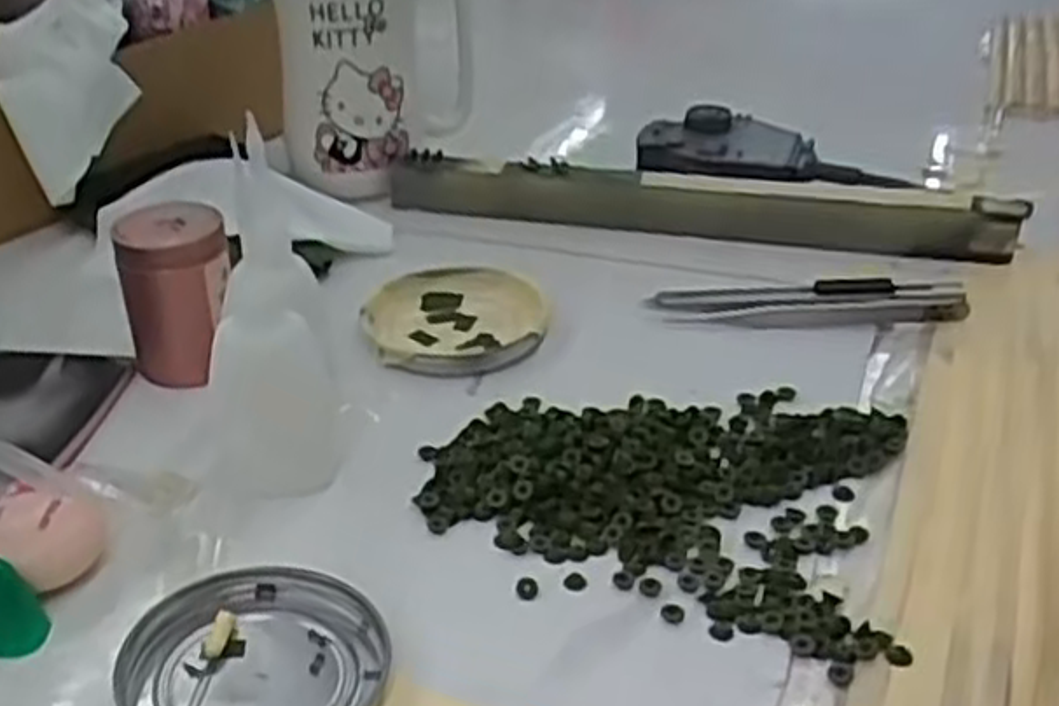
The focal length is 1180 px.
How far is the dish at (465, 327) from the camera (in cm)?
52.2
